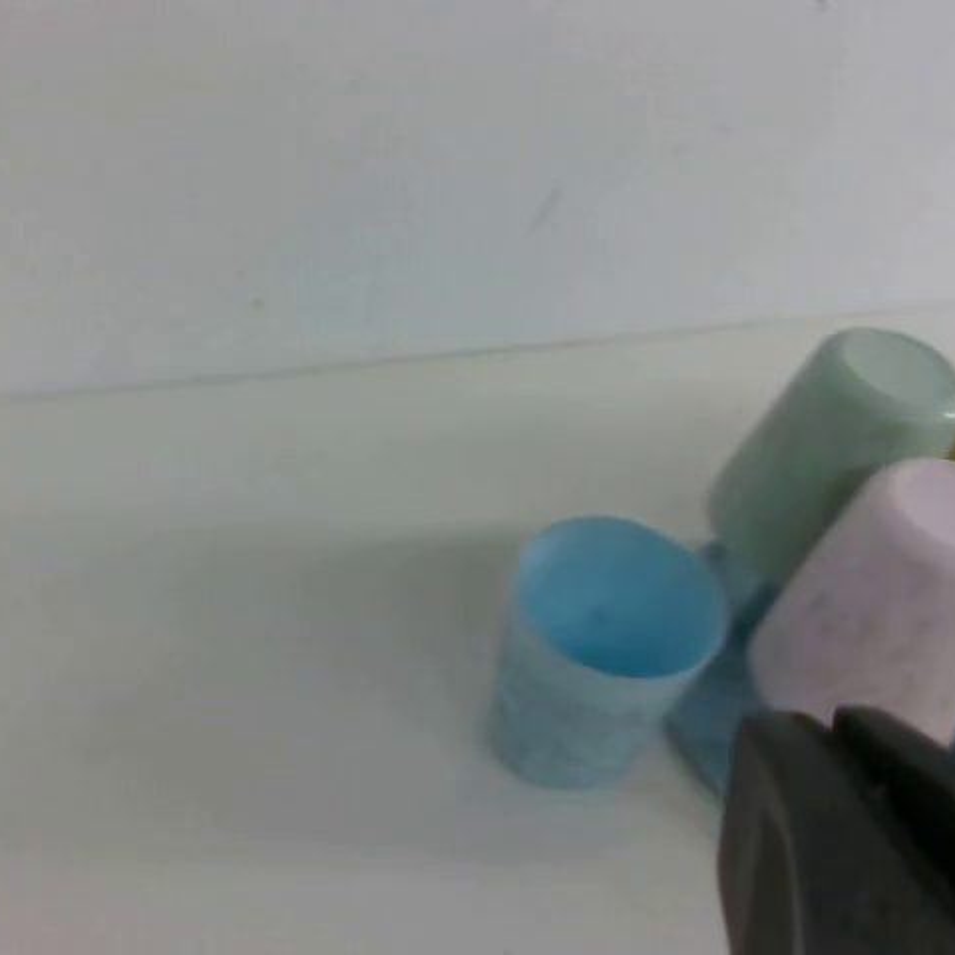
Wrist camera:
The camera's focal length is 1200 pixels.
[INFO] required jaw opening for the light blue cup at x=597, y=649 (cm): 6.9
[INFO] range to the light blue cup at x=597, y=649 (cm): 48.9
